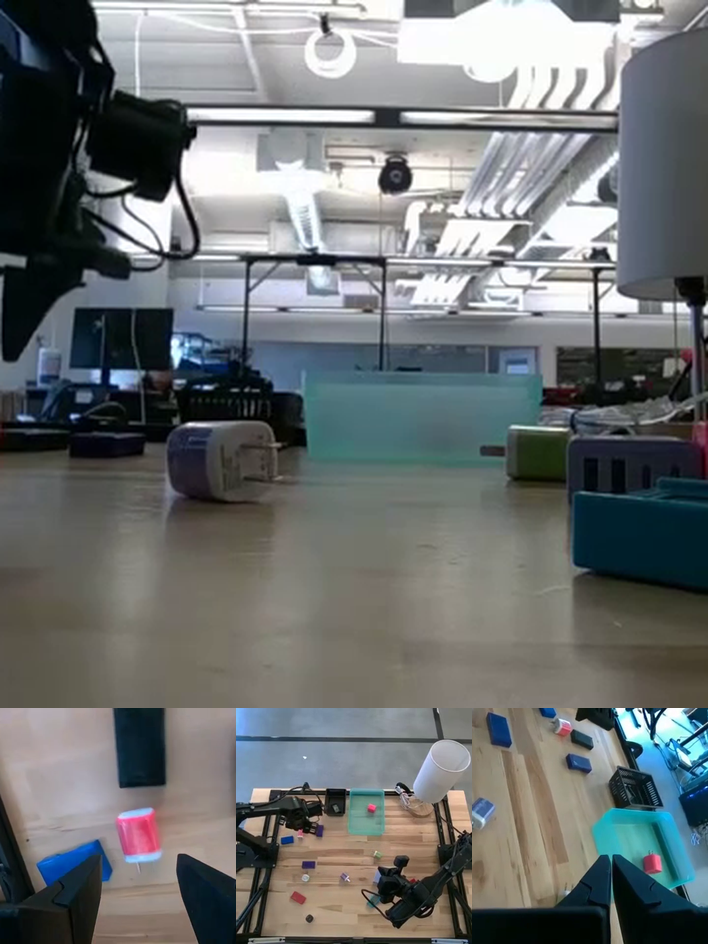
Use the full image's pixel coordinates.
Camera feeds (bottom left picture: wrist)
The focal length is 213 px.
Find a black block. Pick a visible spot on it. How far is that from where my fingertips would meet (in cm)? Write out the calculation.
Where the fingertips would meet: at (137, 864), depth ≈ 11.0 cm
Black block: at (140, 747), depth ≈ 14.6 cm
Ahead = object depth - fingertip depth = 14.6 - 11.0 = 3.6 cm
Right of the fingertips ≈ 0.5 cm
Down from the fingertips ≈ -7.4 cm
Distance = sqrt(ahead^2 + right^2 + down^2) = sqrt(3.6^2 + 0.5^2 + (-7.4)^2) = 8.2 cm
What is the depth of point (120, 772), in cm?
15.4
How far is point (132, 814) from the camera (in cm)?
15.3
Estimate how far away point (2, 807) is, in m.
0.197
